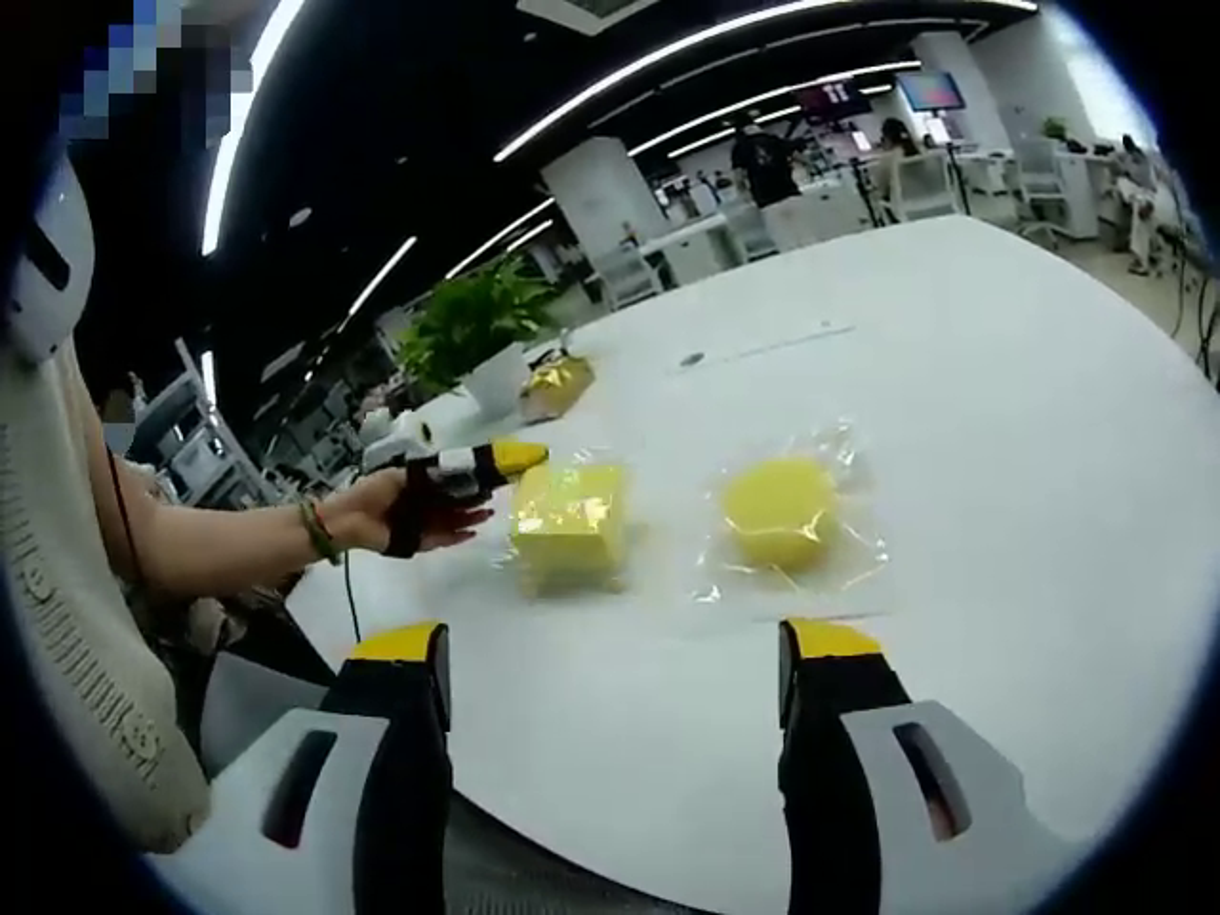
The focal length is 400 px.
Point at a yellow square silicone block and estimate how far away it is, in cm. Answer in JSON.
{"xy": [569, 513], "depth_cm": 30.1}
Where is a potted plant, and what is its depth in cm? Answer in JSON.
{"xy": [485, 319], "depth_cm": 76.1}
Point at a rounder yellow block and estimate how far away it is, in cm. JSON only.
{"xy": [782, 504], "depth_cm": 23.5}
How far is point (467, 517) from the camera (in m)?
0.368
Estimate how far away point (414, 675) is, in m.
0.076
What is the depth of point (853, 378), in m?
0.357
